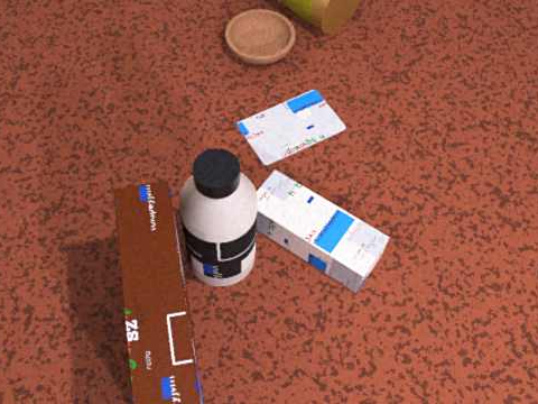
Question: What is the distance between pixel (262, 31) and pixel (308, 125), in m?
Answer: 0.122 m

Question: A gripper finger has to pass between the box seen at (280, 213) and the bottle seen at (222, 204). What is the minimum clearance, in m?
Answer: 0.008 m

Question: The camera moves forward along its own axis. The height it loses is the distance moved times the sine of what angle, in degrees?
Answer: 59 degrees

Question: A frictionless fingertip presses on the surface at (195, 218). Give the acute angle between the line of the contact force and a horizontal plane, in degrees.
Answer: 29 degrees

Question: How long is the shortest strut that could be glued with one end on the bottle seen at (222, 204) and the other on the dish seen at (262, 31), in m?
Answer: 0.170 m

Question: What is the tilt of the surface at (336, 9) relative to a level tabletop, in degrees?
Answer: 90 degrees

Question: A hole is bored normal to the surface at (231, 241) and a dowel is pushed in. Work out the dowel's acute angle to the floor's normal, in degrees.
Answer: 90 degrees

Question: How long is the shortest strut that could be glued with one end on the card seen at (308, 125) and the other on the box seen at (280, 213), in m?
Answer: 0.026 m

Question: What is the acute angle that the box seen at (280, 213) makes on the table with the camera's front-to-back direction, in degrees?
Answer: 59 degrees

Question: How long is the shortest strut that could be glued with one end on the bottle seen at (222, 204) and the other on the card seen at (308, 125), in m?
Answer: 0.068 m

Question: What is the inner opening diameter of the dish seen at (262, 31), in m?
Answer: 0.060 m

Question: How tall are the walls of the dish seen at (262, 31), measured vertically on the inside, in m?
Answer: 0.015 m

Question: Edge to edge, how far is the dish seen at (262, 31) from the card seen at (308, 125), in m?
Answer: 0.041 m

